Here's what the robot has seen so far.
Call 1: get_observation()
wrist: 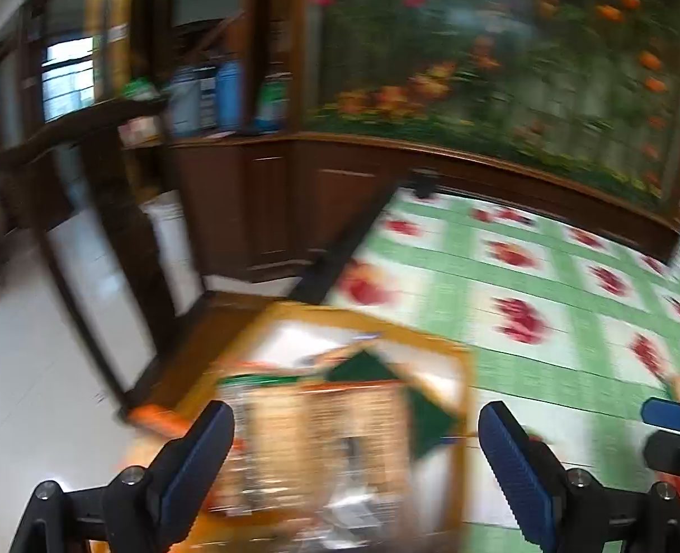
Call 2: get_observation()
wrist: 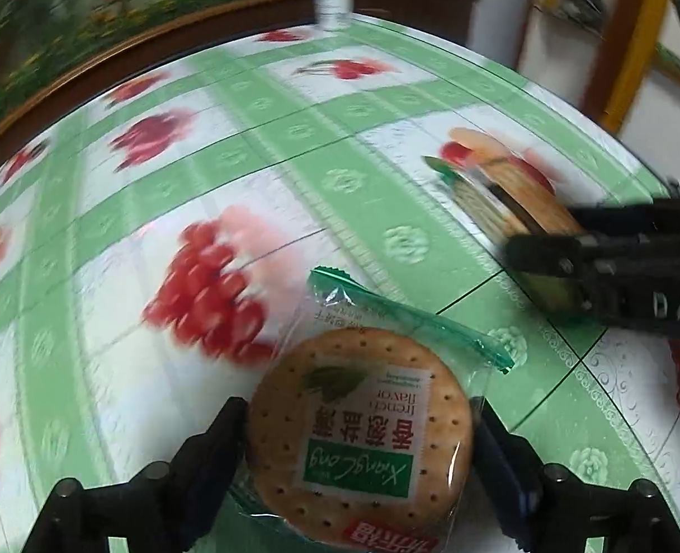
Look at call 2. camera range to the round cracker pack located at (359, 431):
3.8 inches
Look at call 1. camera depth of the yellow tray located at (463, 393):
9.9 inches
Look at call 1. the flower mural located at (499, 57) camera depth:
41.8 inches
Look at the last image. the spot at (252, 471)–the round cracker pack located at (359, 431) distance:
1.4 inches
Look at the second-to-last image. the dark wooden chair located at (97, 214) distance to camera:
18.5 inches
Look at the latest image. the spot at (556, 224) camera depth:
5.7 inches
